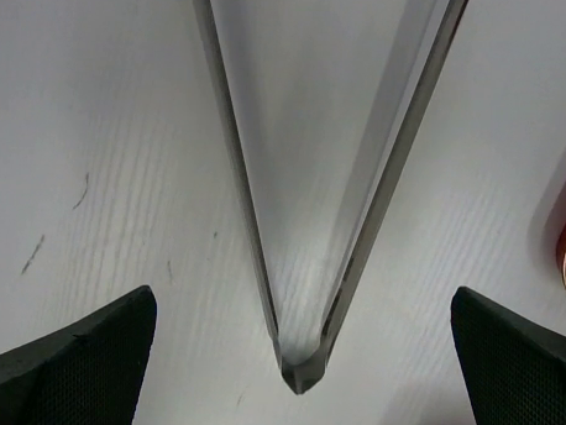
[request] What's the distance to the point at (554, 98) from the camera position (cm)?
[reply] 21.7 cm
[request] What's the distance to the point at (52, 195) from the camera position (cm)?
[reply] 23.0 cm
[request] What's the distance to the point at (141, 236) from the camera position (cm)?
[reply] 23.5 cm
[request] What's the distance to the point at (409, 324) from the camera position (cm)?
[reply] 24.5 cm
[request] What's the distance to the point at (462, 41) from the camera position (cm)?
[reply] 21.2 cm
[request] What's the distance to the point at (232, 190) from the camera position (cm)?
[reply] 22.9 cm
[request] Let me know whether the point at (178, 17) is farther from the camera than 10 cm.
[reply] Yes
[request] Now find how far the point at (52, 195) is from the point at (178, 17). Answer in cm.
[reply] 9.9 cm
